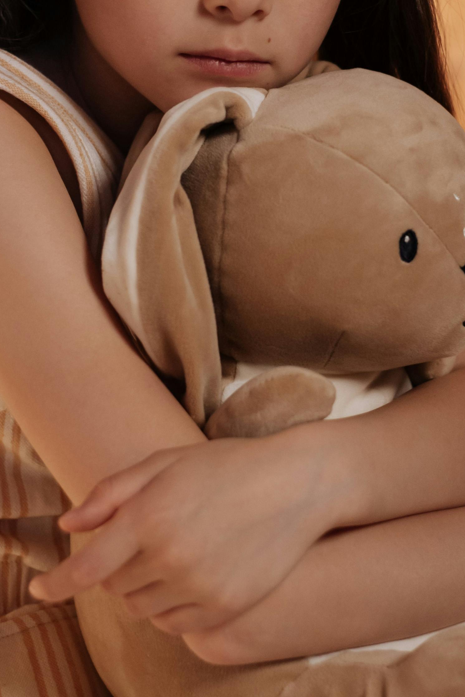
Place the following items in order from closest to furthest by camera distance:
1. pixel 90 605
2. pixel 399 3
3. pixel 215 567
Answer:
pixel 215 567 < pixel 90 605 < pixel 399 3

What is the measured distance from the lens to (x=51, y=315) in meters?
0.71

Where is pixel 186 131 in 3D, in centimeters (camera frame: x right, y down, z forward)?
(-2, -11, 67)

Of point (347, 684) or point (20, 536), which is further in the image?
point (20, 536)

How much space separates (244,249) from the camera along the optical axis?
686 mm

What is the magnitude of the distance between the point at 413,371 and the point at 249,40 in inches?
8.5

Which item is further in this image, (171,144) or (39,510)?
(39,510)

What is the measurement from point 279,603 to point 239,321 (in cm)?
14

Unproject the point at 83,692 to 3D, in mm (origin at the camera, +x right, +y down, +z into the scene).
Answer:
(-84, 195, 827)

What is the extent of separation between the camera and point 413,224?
68cm

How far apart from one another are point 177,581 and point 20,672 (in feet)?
0.67

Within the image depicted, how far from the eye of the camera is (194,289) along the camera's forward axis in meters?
0.68

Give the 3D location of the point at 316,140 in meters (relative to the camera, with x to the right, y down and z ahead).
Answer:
(0.04, -0.10, 0.68)

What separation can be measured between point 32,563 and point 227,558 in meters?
0.26

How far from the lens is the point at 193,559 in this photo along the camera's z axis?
642mm

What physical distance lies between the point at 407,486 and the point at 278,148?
0.64ft

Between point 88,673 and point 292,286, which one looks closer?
point 292,286

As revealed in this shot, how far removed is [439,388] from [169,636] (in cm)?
21

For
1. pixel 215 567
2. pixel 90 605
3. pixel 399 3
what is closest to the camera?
pixel 215 567

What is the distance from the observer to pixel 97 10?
804mm

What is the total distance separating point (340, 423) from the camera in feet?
2.36

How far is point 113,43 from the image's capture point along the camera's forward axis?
2.64ft

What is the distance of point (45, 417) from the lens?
71cm
